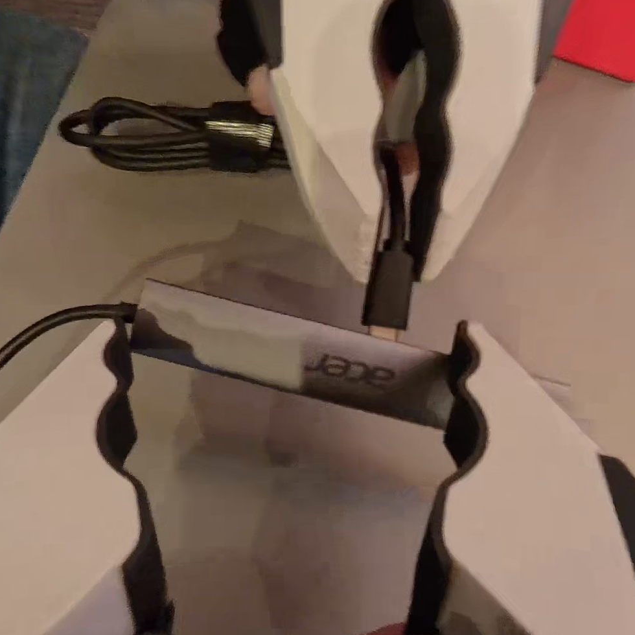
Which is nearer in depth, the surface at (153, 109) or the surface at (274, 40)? surface at (274, 40)
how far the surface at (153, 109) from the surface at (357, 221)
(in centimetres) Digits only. 15.2
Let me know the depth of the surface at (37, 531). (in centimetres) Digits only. 6.8
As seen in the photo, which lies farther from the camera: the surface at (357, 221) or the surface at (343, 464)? surface at (343, 464)
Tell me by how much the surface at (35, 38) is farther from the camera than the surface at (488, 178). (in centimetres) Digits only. 18.8
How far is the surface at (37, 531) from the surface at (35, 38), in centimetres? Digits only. 35.9
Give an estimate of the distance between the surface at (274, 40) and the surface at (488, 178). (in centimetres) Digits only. 6.4
